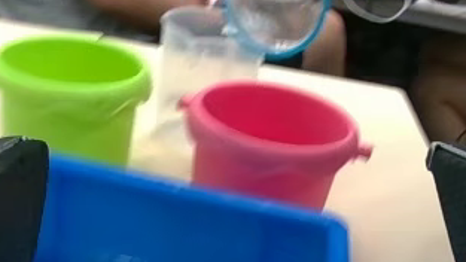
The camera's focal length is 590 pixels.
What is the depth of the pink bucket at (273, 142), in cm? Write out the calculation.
Real span ≈ 10.9 cm
Opposite edges: (188, 125), (354, 159)
Span in the image = √((354 - 188)² + (159 - 125)²) = 169 px
Depth = focal length × real span / span in the image = 590 × 10.9 / 169 = 38.1 cm
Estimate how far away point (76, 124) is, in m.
0.398
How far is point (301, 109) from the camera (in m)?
0.430
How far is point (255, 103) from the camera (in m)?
0.428
